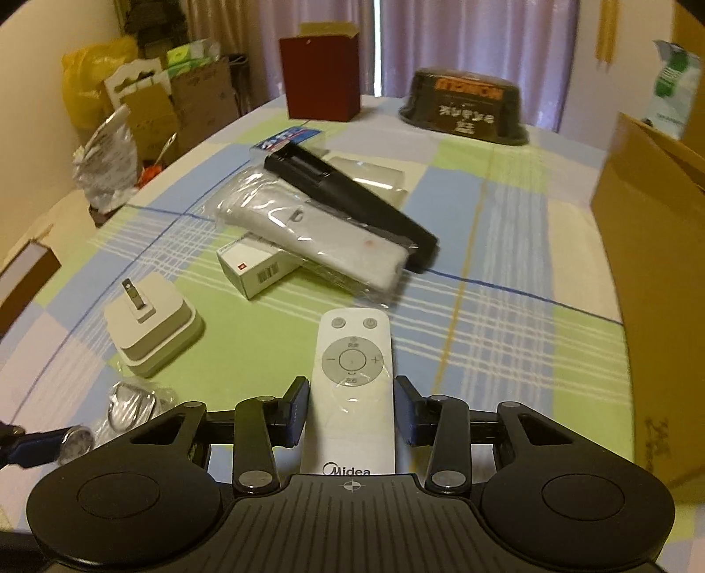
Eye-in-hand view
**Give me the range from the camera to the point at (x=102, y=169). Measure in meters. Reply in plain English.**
Along the camera's viewing axis, the point at (x=102, y=169) is 0.776 m out.

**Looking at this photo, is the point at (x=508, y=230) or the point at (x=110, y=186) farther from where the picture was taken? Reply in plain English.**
For the point at (x=508, y=230) versus the point at (x=110, y=186), the deeper object is the point at (x=110, y=186).

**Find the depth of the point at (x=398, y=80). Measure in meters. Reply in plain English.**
The camera's distance to the point at (x=398, y=80) comes out to 1.177 m.

